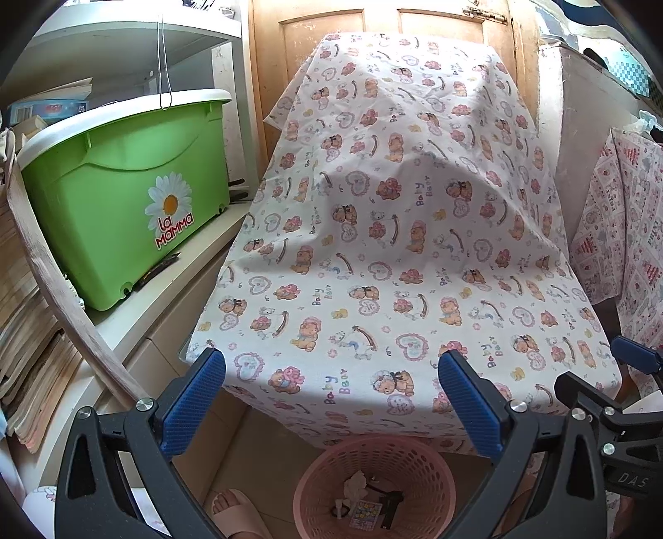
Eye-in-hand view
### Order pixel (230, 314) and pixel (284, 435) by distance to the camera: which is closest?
pixel (230, 314)

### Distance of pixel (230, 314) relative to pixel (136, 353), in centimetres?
Best guess: 16.0 centimeters.

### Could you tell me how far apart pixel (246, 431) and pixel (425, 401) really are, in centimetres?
Somewhere around 54.1 centimeters.

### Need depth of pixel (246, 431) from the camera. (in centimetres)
54.1 centimeters.

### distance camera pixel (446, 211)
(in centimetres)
It's roughly 31.5 centimeters from the lens.

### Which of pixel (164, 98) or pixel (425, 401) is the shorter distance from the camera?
Pixel (425, 401), I think.

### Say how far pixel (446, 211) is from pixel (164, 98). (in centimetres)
Around 45.0 centimeters.

